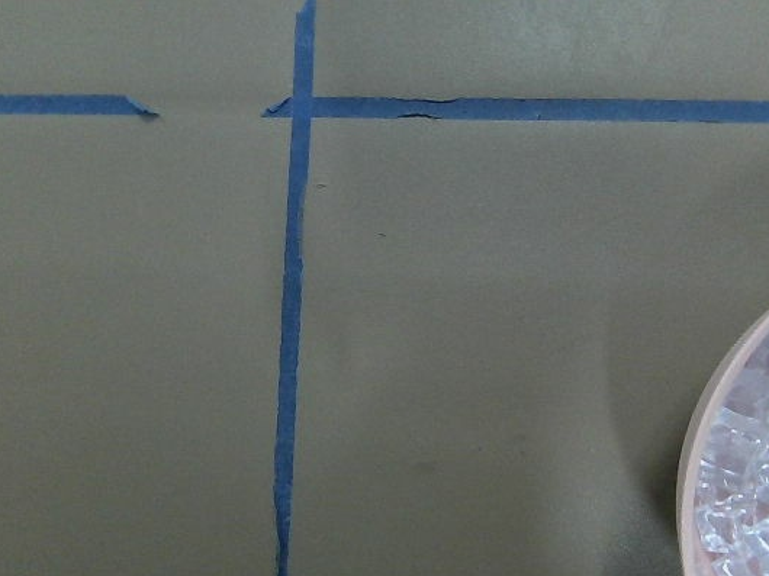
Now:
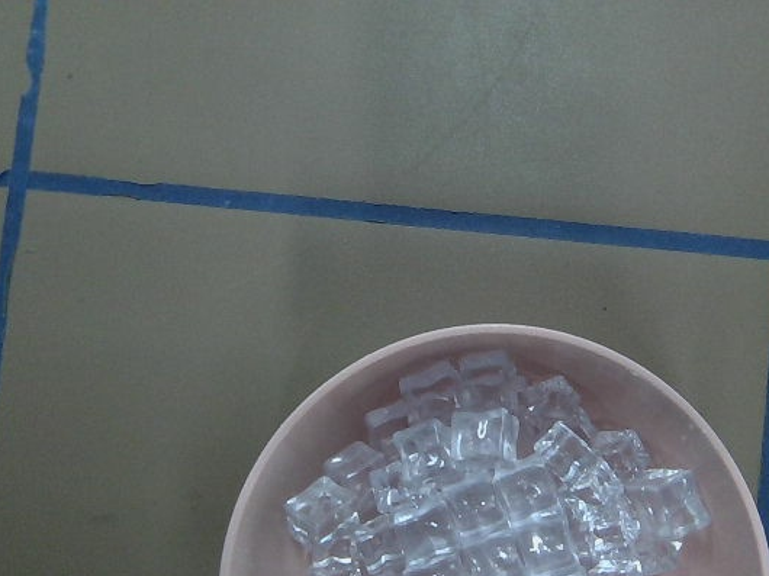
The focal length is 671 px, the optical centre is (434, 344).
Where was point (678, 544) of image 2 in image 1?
out of view
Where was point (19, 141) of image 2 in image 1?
[299, 64]
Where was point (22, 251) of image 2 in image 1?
[313, 187]
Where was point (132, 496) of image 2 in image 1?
[455, 443]
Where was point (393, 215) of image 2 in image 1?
[733, 112]
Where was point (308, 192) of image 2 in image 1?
[630, 93]
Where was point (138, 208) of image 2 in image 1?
[437, 128]
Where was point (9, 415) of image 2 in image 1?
[315, 364]
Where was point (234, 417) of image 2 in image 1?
[561, 352]
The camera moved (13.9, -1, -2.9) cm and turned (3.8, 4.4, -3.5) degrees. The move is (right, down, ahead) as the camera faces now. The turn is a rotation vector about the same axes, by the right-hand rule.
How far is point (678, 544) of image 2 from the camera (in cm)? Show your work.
Match in image 1: out of view, so can't triangulate
Depth by eye ≈ 28.3 cm
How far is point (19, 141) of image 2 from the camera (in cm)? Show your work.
Match in image 1: (299, 64)
Lens distortion: small
With the camera's turn undone = (299, 64) rotated by (-3.8, -4.4, 3.5) degrees = (265, 101)
Parallax in x = 265 - 19 = 246 px
Pixels from centre = 265 - 434 = -169 px
Depth = (focal length × move right - pixels from centre × move ahead) / parallax = (671 × 13.9 - (-169) × (-2.9)) / 246 = (9326.9 - 490.1) / 246 = 8836.8 / 246 = 35.9 cm
